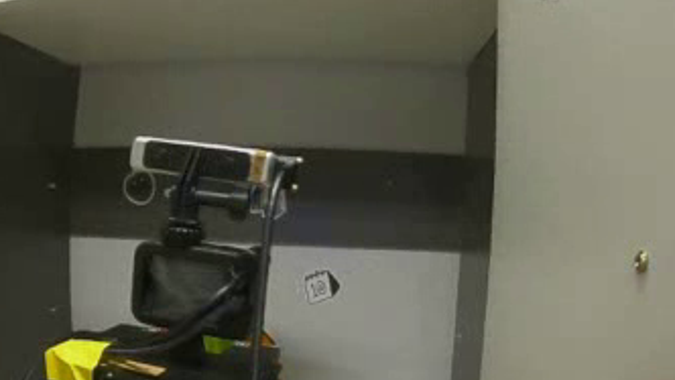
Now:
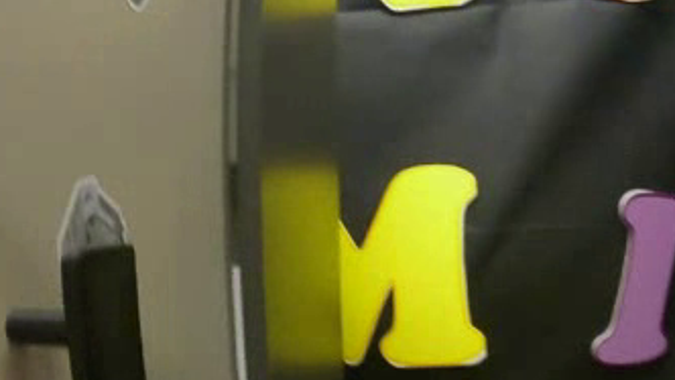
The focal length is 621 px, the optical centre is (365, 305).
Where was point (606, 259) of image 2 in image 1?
hidden
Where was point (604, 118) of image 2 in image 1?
hidden
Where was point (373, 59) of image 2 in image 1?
hidden
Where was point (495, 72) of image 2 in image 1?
hidden
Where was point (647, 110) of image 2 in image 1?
out of view
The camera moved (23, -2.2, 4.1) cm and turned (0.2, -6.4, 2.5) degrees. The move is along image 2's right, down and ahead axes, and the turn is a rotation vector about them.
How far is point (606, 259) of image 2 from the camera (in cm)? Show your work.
In image 1: hidden, so can't triangulate
Depth: about 87.6 cm
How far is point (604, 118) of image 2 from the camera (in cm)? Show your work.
In image 1: hidden, so can't triangulate
Depth: about 84.6 cm
